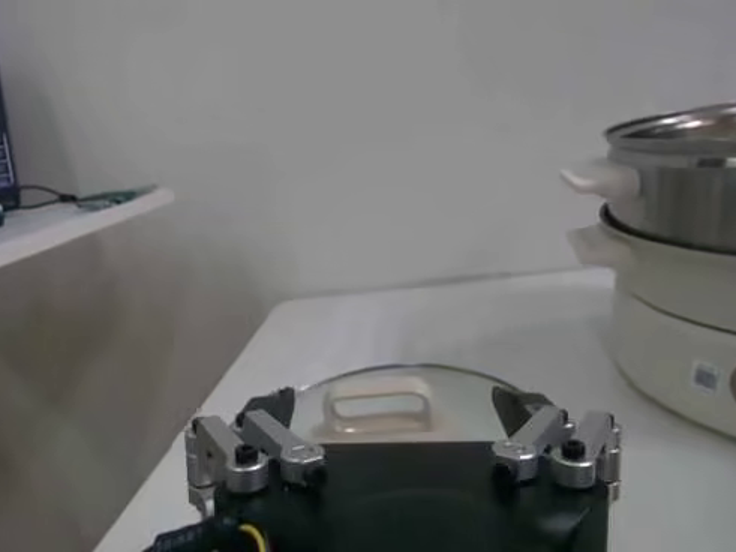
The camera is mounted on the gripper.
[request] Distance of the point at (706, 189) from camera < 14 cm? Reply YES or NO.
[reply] NO
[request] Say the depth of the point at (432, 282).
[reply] 76.7 cm
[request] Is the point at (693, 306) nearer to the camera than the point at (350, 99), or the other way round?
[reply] the point at (693, 306)
